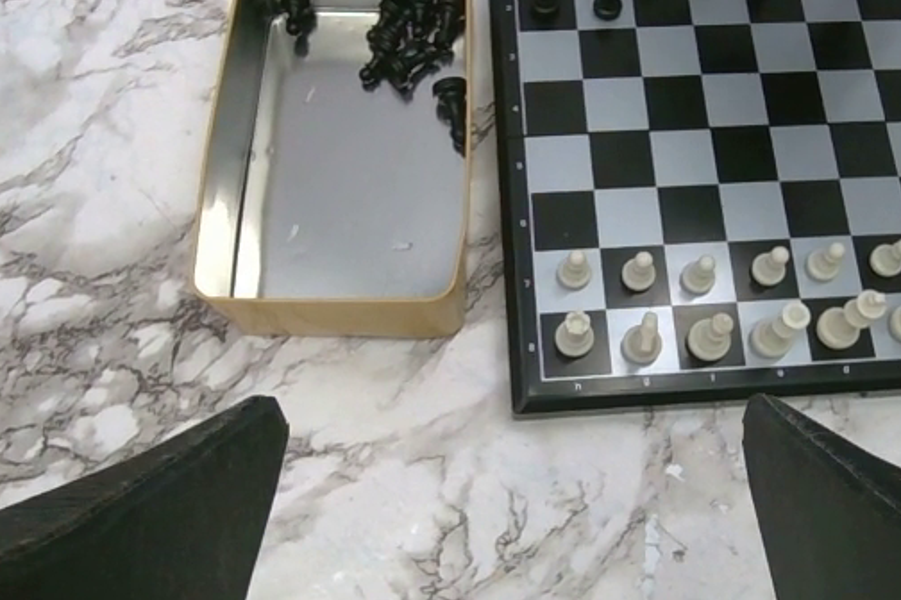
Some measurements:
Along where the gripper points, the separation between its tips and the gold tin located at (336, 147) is 249 mm.
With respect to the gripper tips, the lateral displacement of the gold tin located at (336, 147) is 102 mm to the left.
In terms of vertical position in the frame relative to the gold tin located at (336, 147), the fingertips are further down.
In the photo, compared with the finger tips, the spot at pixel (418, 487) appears lower.
